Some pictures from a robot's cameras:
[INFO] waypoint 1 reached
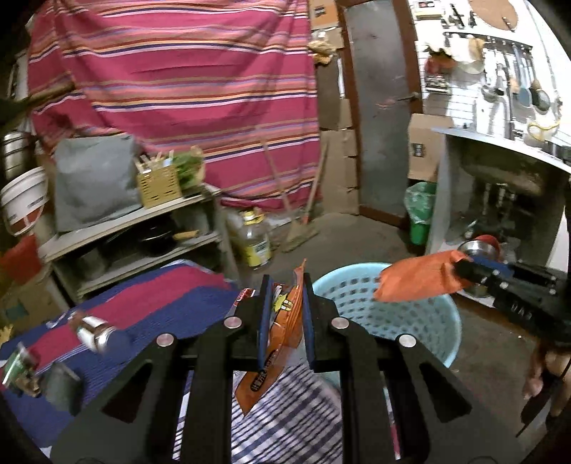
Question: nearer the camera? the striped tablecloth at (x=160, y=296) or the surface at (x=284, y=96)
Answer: The striped tablecloth at (x=160, y=296)

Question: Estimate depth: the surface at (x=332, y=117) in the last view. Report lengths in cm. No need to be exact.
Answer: Approx. 155 centimeters

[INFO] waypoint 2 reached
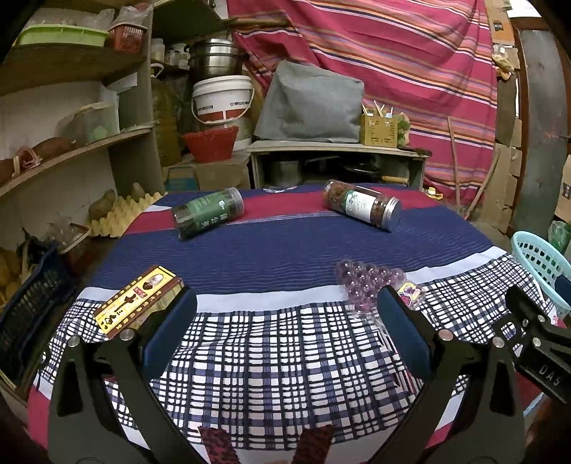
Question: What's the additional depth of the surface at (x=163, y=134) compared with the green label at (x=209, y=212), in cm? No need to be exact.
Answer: Approx. 42 centimeters

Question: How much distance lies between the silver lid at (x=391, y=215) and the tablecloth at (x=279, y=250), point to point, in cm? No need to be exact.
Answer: Approx. 19 centimeters

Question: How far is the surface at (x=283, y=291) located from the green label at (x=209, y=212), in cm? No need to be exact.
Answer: Approx. 20 centimeters

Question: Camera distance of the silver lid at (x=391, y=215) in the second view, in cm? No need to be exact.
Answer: Approx. 33 centimeters

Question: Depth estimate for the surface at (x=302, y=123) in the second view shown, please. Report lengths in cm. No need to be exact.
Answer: Approx. 87 centimeters

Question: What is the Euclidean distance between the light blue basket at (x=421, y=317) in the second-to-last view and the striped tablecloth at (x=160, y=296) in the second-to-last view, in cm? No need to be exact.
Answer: Approx. 48 centimeters

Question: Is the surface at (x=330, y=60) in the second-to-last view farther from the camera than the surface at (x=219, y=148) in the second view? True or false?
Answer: True

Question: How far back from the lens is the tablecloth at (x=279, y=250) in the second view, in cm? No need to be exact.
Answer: Approx. 32 centimeters

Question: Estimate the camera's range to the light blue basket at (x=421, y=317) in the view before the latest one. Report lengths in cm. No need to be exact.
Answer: Approx. 32 centimeters

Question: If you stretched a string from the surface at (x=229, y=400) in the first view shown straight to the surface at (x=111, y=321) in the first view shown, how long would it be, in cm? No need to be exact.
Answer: Approx. 40 centimeters

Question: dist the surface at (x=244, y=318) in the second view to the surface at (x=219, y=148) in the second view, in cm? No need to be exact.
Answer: Approx. 73 centimeters

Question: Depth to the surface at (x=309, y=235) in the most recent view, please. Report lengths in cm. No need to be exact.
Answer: Approx. 35 centimeters

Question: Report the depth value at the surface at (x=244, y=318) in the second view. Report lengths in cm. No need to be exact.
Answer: Approx. 21 centimeters

